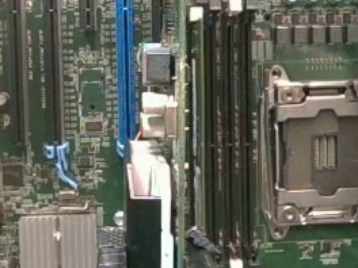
From this vantage point, how far off is the spot at (6,52)? Give it in cm. Use a full sentence.
=> In camera coordinates, the spot at (6,52) has a depth of 29 cm.
How far off is the spot at (187,34) from the spot at (97,113)? Give it in cm. Use a full sentence.
=> Between the spot at (97,113) and the spot at (187,34), the distance is 7 cm.
Give me the depth of the spot at (114,114). Give it in cm. Use a full sentence.
=> The spot at (114,114) sits 31 cm from the camera.
What depth would a depth sensor at the camera report for the spot at (187,34)? Give it in cm. Use a full sentence.
=> Seen from the camera, the spot at (187,34) lies at a depth of 30 cm.
Please compute the straight-line distance between the spot at (194,42) and the spot at (6,52). Give it in cm. Use a full sentence.
=> From the spot at (194,42) to the spot at (6,52) it is 11 cm.
Range to the spot at (285,115)? Give it in cm. Use a full sentence.
=> The spot at (285,115) appears at a camera distance of 31 cm.
